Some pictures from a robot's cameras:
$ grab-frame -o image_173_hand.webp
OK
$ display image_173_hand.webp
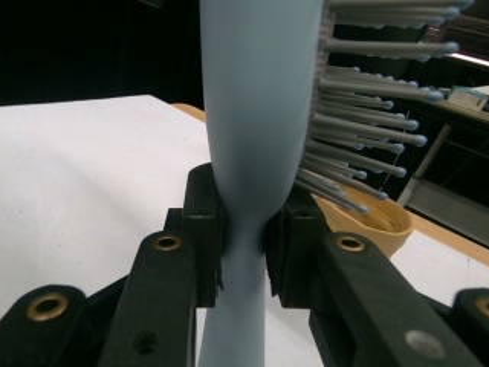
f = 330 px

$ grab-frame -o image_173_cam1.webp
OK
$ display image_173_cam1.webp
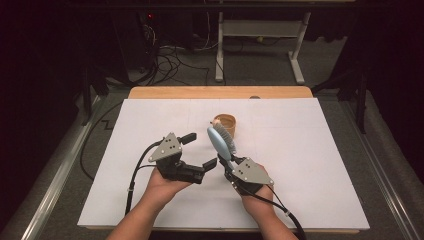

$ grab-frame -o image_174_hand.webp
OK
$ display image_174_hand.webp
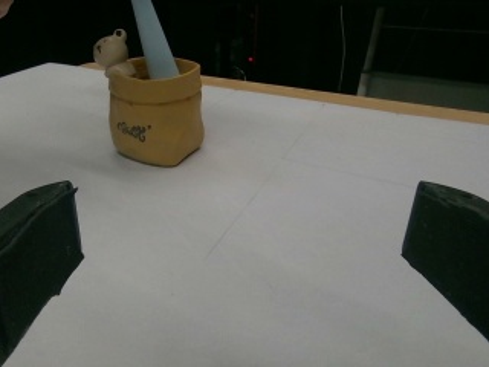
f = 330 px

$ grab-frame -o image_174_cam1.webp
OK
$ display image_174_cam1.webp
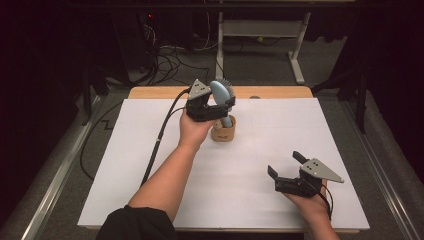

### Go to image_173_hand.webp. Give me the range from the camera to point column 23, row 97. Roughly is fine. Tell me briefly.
Roughly 107 cm.

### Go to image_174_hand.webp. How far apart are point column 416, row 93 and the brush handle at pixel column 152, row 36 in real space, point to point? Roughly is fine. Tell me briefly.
approx 155 cm

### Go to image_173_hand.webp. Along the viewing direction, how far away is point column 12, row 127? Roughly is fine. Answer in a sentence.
I'd estimate 35 cm.

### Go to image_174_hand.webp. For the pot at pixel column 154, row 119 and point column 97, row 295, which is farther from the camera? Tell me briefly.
Looks like the pot at pixel column 154, row 119.

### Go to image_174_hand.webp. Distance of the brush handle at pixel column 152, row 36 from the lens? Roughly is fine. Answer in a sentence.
The brush handle at pixel column 152, row 36 sits about 25 cm away.

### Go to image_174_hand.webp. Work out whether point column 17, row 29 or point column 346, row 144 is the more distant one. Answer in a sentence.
That would be point column 17, row 29.

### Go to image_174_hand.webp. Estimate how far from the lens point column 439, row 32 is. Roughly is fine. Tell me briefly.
Estimated at 141 cm.

